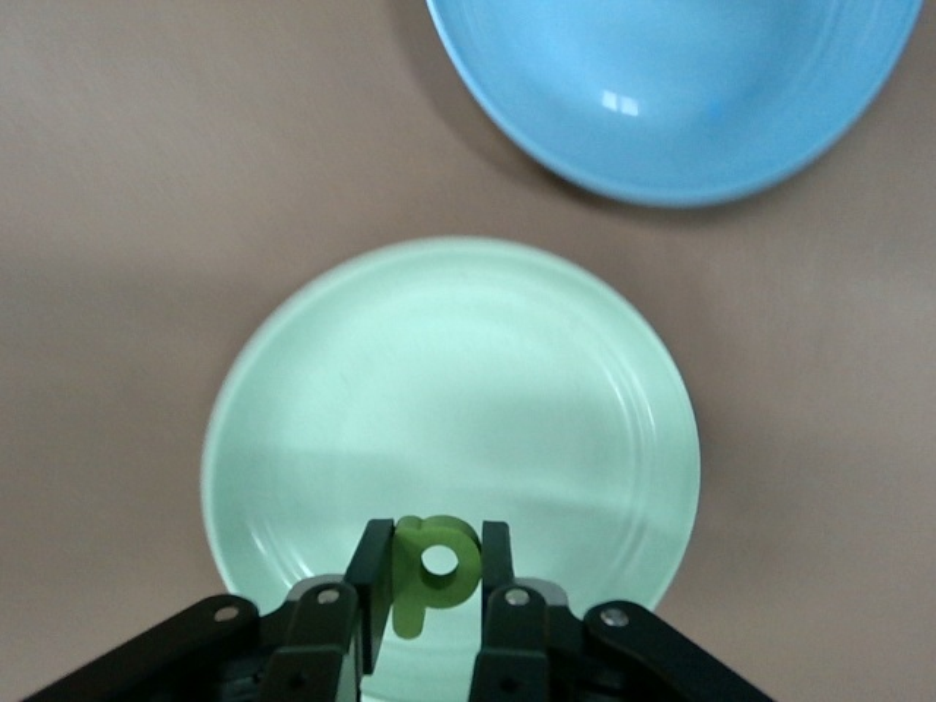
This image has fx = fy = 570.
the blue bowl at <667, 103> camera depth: 23.2 cm
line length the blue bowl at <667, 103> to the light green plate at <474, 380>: 14.0 cm
